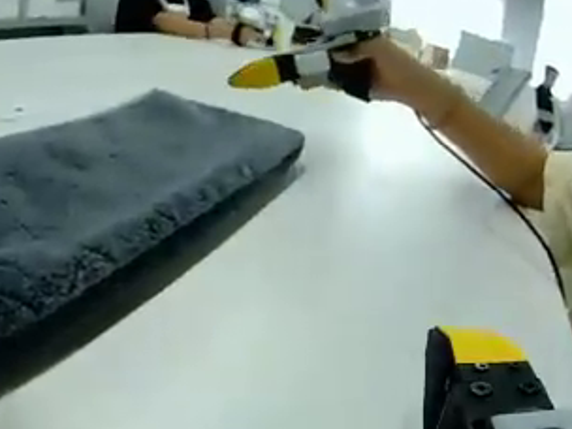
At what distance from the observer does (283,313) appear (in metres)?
0.22

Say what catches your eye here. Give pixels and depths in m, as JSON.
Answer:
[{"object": "white desk", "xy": [206, 330], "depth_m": 0.190}, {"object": "folded grey towel", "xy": [64, 202], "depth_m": 0.190}]

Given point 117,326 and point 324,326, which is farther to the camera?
point 324,326

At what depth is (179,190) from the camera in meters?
0.23

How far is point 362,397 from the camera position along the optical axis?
6.88 inches

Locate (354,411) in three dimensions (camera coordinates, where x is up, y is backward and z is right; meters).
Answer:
(-0.090, -0.168, 0.036)

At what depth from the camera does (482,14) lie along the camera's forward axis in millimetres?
4821

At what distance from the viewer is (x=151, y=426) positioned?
0.14 m

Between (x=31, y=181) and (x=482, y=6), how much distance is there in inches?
246.24

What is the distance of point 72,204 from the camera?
0.624 ft

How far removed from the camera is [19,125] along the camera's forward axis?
341 mm

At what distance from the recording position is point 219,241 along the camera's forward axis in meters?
0.26

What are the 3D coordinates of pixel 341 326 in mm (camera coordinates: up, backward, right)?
(-62, -217, 33)

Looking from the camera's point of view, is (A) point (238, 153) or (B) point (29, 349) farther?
(A) point (238, 153)

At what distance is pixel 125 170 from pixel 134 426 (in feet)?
0.54

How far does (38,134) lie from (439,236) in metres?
0.34

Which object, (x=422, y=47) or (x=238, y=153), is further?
(x=422, y=47)

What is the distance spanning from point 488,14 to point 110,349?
20.594 feet
